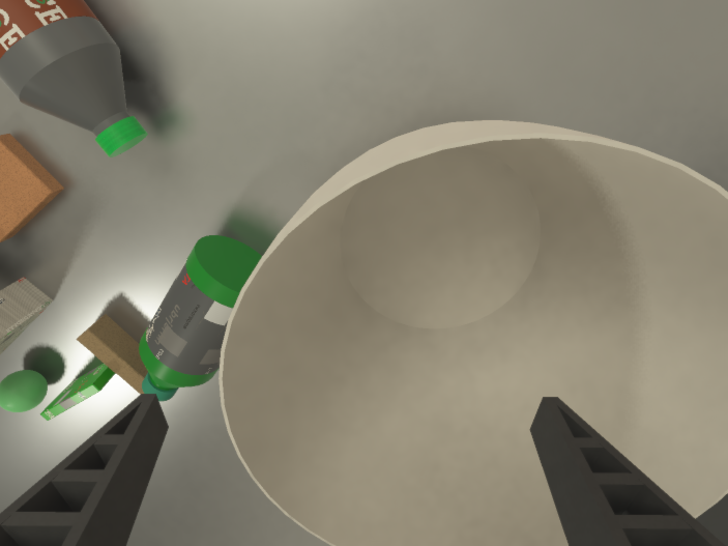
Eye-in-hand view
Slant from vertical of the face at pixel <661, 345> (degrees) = 7
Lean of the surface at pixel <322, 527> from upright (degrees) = 1
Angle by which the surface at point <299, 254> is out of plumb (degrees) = 12
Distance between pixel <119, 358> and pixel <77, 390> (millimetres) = 51
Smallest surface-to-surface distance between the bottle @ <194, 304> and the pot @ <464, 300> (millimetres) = 35
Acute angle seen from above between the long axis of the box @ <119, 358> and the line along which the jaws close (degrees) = 52
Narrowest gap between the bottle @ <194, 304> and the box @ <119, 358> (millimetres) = 8
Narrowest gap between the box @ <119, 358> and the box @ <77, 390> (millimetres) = 6
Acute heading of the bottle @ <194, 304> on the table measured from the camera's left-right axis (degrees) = 55
